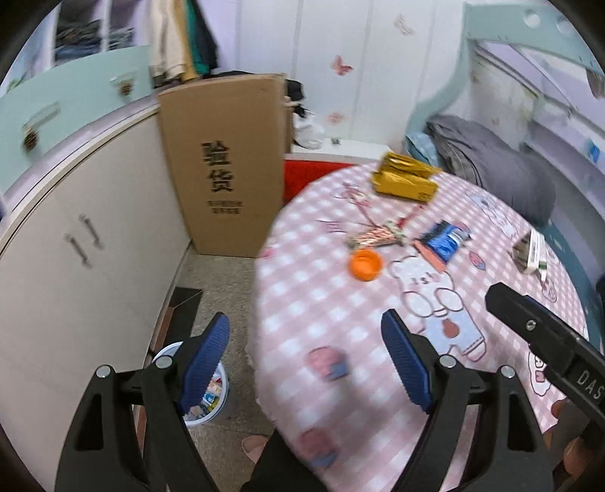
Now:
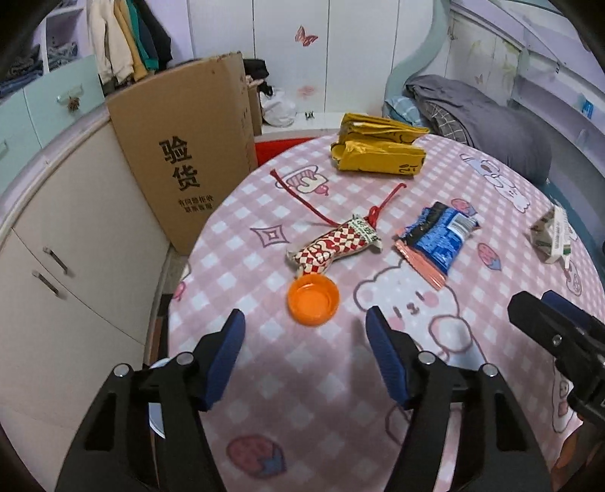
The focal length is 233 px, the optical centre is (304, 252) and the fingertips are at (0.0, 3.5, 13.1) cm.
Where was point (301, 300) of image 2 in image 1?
[358, 264]
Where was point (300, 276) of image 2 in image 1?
[357, 251]
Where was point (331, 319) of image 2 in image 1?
[376, 279]
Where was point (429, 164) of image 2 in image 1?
[439, 195]
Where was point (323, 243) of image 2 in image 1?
[371, 233]
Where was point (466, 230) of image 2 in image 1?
[461, 239]
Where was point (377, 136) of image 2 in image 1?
[406, 171]
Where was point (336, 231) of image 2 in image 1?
[378, 228]
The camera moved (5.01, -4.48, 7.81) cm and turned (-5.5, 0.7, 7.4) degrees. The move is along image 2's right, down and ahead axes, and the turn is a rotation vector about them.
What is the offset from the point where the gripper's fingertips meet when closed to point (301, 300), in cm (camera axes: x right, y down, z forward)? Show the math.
In image 1: (358, 264)
Lens distortion: small
With the camera's turn undone = (358, 264) rotated by (5.5, -0.7, -7.4) degrees = (355, 235)
Shift in y = 235 - 300 = -65 px
Pixels from centre = 235 - 252 = -17 px
Depth = (focal length · move down - pixels from centre · move ahead) / shift = (233 · (-4.48) - (-17) · 7.81) / (-65) = (-1043.84 - (-132.77)) / (-65) = -911.07 / (-65) = 14.0 cm
Right of the camera = (x - centre x) · depth / focal length = (301 - 304) · 14.0 / 233 = -0.2 cm
Down from the camera = (y - centre y) · depth / focal length = (300 - 252) · 14.0 / 233 = 2.9 cm
From the fingertips = (right, down, depth) - fingertips = (-0.2, 2.9, 14.0) - (0.0, 3.5, 13.1) = (-0.2, -0.6, 0.9) cm
Between the fingers? maybe
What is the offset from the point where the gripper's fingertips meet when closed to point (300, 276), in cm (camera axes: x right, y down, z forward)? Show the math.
In image 1: (357, 251)
Lens distortion: small
With the camera's turn undone = (357, 251) rotated by (5.5, -0.7, -7.4) degrees = (352, 222)
Shift in y = 222 - 276 = -54 px
Pixels from centre = 222 - 252 = -30 px
Depth = (focal length · move down - pixels from centre · move ahead) / shift = (233 · (-4.48) - (-30) · 7.81) / (-54) = (-1043.84 - (-234.3)) / (-54) = -809.54 / (-54) = 15.0 cm
Right of the camera = (x - centre x) · depth / focal length = (300 - 304) · 15.0 / 233 = -0.3 cm
Down from the camera = (y - centre y) · depth / focal length = (276 - 252) · 15.0 / 233 = 1.5 cm
From the fingertips = (right, down, depth) - fingertips = (-0.3, 1.5, 15.0) - (0.0, 3.5, 13.1) = (-0.3, -2.0, 1.9) cm
Between the fingers? no
